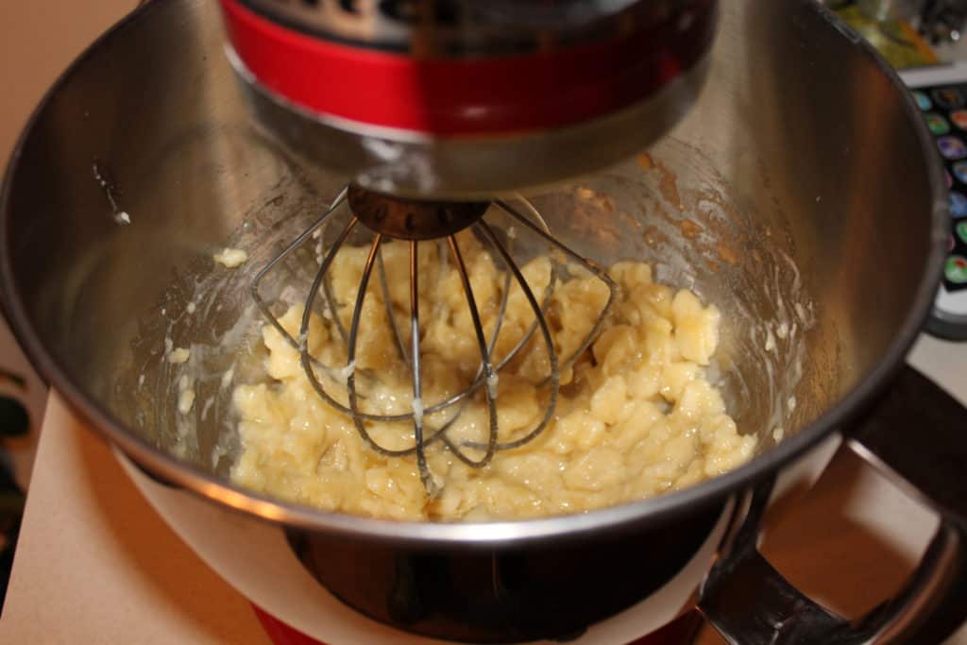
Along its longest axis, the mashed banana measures 15.0 centimetres.
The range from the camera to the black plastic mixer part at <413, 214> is 33.9 centimetres.
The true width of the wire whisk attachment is 11.1 centimetres.
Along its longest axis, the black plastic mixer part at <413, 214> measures 3.2 centimetres.
